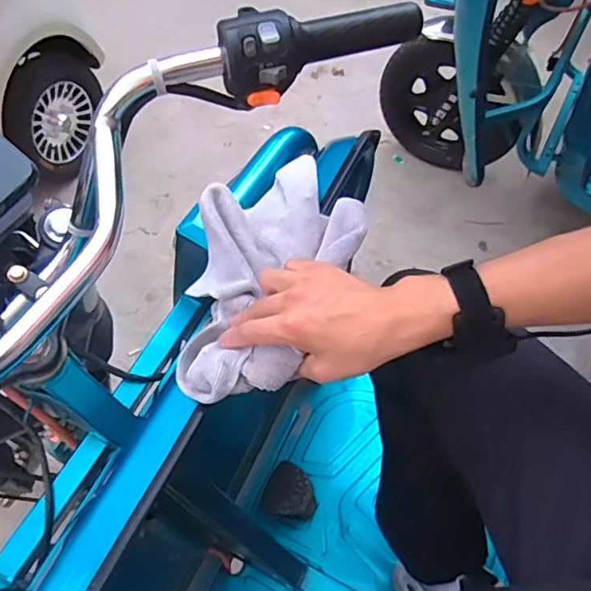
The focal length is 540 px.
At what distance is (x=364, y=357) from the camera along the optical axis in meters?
0.415

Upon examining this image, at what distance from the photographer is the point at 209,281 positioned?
0.530m

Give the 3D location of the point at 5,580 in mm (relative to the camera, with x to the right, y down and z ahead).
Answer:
(-295, 290, 540)

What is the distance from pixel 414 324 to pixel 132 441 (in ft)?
1.257

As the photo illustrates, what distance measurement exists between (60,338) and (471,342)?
1.264ft

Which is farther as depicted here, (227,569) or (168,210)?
(168,210)

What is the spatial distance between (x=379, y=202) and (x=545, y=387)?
1.276 meters

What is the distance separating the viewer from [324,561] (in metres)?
0.941

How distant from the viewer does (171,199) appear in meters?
1.834

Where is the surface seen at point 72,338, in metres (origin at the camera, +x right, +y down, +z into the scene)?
(-0.305, 0.058, 0.724)

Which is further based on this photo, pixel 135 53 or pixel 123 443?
pixel 135 53

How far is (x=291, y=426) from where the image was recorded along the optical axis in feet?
3.382

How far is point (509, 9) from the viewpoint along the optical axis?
4.200 feet

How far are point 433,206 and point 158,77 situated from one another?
1453 millimetres

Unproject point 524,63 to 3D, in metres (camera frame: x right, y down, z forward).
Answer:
(0.631, -0.643, 1.523)

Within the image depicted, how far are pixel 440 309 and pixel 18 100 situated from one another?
1.806m

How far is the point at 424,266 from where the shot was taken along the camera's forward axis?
5.521ft

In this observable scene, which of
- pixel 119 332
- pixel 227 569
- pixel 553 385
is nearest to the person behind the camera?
pixel 553 385

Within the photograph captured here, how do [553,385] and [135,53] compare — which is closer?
[553,385]

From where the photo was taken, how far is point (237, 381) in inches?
17.49

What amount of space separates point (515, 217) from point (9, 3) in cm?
171.1

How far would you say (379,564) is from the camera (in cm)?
95.9

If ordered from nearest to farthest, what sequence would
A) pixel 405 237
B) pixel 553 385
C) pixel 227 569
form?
pixel 553 385, pixel 227 569, pixel 405 237
